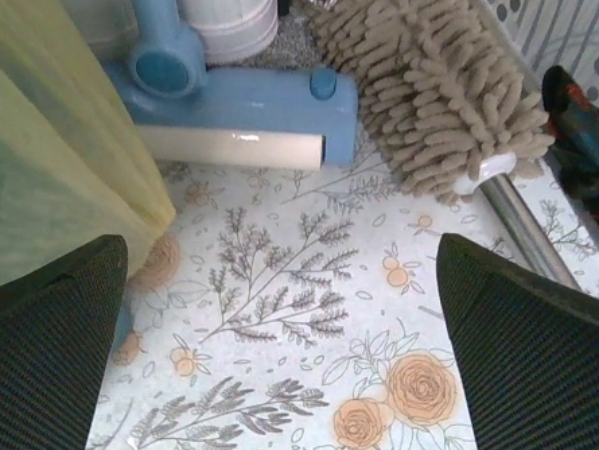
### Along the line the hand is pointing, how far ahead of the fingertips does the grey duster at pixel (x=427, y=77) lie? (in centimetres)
~16.5 centimetres

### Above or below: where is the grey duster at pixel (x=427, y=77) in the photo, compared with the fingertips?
above

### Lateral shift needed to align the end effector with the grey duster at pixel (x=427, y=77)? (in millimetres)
88 millimetres right

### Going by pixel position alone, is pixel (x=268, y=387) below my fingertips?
yes

